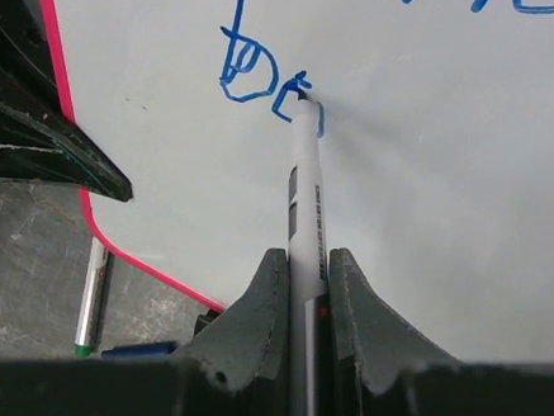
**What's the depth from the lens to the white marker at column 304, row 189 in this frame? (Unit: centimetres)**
14.9 cm

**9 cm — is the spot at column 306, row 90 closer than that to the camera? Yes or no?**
No

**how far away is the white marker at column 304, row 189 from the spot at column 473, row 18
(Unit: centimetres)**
6.5 cm

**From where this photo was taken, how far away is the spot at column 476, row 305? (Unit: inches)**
8.5 in

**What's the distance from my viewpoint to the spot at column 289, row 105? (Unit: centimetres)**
19.2 cm

